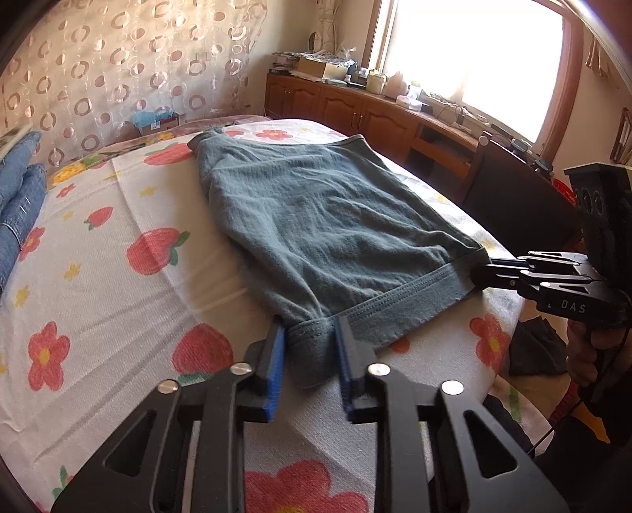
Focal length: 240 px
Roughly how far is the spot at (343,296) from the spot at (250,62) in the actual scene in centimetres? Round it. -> About 221 cm apart.
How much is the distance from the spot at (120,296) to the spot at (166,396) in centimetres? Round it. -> Around 10 cm.
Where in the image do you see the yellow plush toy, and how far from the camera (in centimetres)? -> I can't see the yellow plush toy here.
